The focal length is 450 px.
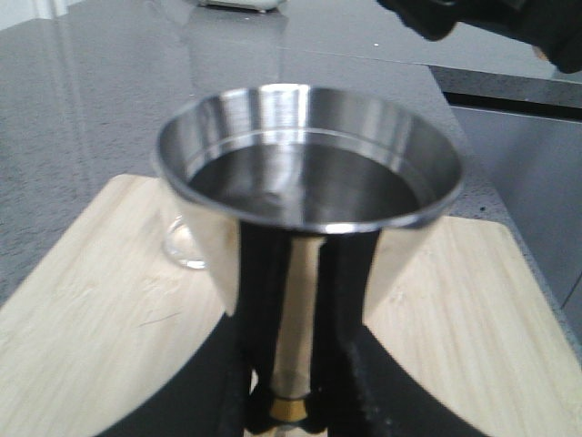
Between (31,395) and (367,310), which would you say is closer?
(367,310)

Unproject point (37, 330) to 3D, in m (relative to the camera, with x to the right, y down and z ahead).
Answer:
(-0.116, 0.059, 0.207)

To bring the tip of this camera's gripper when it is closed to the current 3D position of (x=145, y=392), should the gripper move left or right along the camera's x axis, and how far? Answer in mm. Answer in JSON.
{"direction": "left", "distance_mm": 60}

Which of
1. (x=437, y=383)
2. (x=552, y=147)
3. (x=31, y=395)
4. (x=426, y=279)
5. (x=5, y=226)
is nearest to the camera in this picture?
(x=31, y=395)

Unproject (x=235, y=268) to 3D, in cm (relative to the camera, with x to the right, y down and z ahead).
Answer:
(-0.8, 1.0, 6.7)

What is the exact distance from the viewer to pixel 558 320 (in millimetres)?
252

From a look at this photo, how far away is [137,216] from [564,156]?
726 millimetres

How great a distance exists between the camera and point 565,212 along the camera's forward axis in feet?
2.639

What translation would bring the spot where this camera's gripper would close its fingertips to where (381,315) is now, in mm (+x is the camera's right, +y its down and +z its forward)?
(47, 27, 118)

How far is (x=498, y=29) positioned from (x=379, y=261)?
215mm

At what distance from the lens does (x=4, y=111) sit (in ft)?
1.411

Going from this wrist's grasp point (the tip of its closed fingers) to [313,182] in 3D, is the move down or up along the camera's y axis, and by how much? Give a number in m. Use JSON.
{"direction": "up", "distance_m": 0.037}

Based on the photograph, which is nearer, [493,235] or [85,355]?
[85,355]

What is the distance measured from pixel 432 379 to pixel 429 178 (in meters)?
0.148

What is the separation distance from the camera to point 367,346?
0.087 metres

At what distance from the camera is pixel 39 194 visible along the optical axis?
0.325m

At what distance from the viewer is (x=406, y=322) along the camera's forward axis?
231mm

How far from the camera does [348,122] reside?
101mm

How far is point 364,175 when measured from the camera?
10.1 centimetres

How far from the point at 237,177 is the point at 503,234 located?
0.845 ft

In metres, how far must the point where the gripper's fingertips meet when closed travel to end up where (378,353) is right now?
0.036

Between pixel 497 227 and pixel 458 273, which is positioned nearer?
pixel 458 273

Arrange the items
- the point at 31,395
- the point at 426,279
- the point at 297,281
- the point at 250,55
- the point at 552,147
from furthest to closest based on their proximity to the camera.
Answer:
the point at 552,147
the point at 250,55
the point at 426,279
the point at 31,395
the point at 297,281

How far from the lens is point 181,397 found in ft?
0.227

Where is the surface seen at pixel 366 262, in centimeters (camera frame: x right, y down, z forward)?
(1.0, 0.9, 6.3)

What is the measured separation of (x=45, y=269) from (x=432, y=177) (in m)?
0.222

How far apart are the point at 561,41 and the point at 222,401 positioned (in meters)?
0.288
